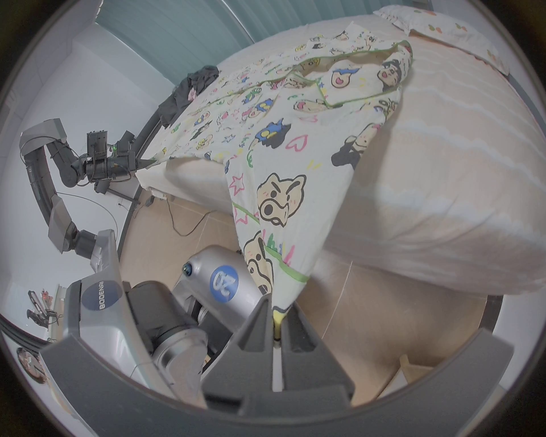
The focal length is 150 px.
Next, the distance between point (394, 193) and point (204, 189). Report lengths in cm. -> Roughly 33.4 cm
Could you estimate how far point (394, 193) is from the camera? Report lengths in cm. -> Roughly 10.4 cm
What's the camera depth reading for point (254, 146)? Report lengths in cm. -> Roughly 15.1 cm
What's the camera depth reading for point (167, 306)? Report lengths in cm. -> Roughly 22.9 cm
